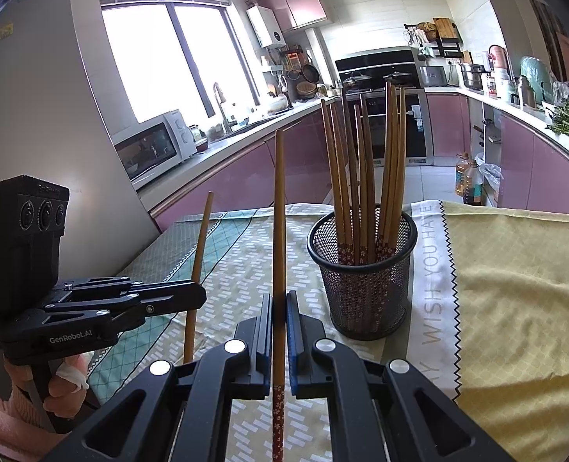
(1) In terms of depth, which comes first from the camera: point <196, 138> or point <253, 135>?
Solution: Point <253, 135>.
(2) Report the point-to-point distance between point <260, 127> and point <207, 265>.
Solution: Approx. 40.5 inches.
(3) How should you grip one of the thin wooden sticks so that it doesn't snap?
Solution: Gently, around the middle
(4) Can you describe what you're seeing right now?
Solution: A black gripper reaches over a cloth-covered table with wooden sticks and a black mesh holder, in a kitchen with purple cabinets.
(5) How far does the white microwave @ <154, 147> lie from the point of view of this shot?
Solution: Approx. 33.3 inches.
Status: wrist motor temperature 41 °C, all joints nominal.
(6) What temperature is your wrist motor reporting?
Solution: 41 °C
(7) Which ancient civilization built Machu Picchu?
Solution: Machu Picchu was built by the Inca civilization.
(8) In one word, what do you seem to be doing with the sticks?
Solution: Sorting
(9) Distance between the white microwave @ <154, 147> and point <264, 317> please
Solution: Approx. 39.0 inches.
